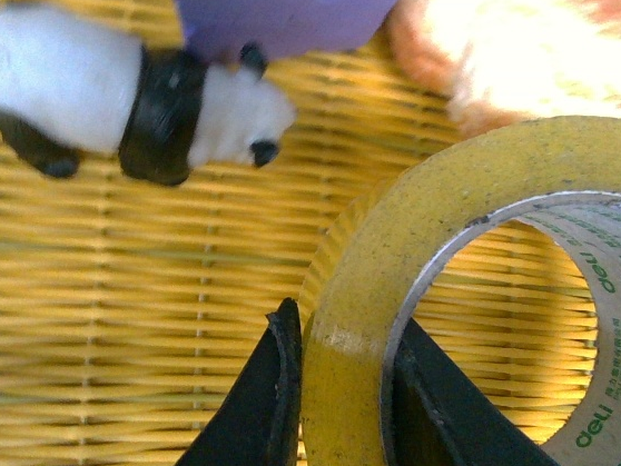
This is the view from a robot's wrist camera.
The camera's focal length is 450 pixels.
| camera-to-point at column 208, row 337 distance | 141 mm |
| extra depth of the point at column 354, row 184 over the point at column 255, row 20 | 39 mm |
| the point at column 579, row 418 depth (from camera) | 130 mm |
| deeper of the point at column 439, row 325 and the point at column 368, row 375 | the point at column 439, row 325 |
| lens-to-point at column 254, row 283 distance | 144 mm |
